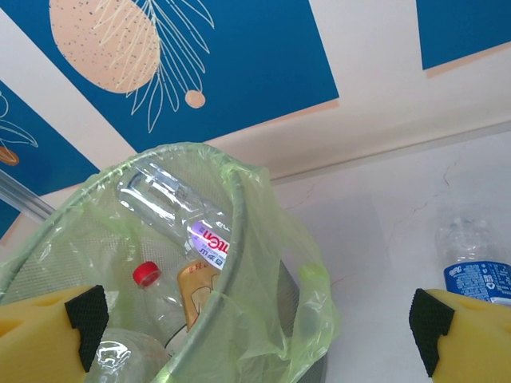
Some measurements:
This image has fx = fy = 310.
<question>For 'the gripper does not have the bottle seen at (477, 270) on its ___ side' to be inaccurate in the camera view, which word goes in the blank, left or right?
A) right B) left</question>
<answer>A)</answer>
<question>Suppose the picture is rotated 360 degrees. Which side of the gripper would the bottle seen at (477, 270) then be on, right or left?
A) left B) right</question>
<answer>B)</answer>
